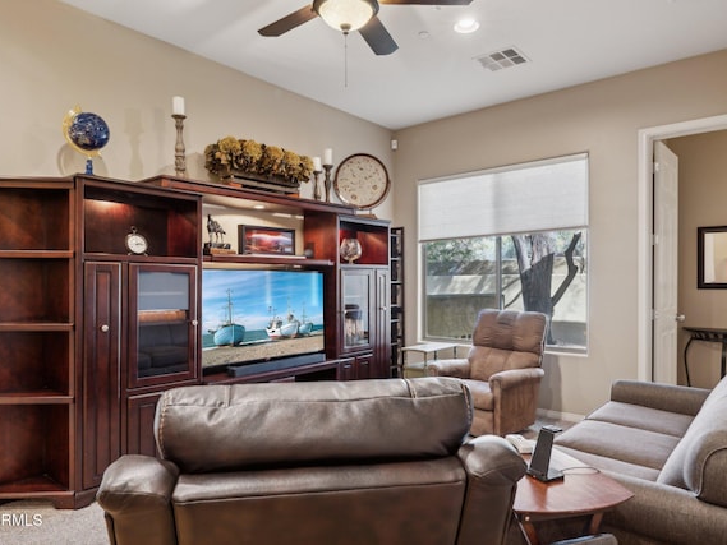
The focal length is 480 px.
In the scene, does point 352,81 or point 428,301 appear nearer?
point 352,81

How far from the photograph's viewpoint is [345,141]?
505 cm

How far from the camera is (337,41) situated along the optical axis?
355 centimetres

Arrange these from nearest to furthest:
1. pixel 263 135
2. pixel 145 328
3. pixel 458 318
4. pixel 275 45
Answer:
pixel 145 328
pixel 275 45
pixel 263 135
pixel 458 318

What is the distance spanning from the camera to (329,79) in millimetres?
4232

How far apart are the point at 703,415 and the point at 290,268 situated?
10.0 ft

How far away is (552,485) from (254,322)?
252 centimetres

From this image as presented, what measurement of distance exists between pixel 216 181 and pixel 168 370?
1569mm

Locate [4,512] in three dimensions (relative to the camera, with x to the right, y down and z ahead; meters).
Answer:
(-1.98, 1.32, 2.65)

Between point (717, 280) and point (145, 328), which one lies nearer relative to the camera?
point (145, 328)

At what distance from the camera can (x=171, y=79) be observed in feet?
11.8

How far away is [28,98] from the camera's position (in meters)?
2.93

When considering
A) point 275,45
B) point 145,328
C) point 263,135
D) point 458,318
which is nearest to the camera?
point 145,328

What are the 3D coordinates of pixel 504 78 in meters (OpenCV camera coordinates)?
(1.22, -1.69, 4.23)

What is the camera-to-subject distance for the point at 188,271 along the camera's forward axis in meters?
3.20

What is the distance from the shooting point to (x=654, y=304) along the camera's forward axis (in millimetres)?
4125

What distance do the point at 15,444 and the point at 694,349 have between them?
227 inches

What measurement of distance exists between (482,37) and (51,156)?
302cm

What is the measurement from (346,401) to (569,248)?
398 centimetres

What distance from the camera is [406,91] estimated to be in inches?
178

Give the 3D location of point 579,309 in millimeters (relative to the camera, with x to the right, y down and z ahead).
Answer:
(2013, 346, 4539)

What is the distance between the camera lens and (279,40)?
3.53m

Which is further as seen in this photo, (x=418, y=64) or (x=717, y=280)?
(x=717, y=280)
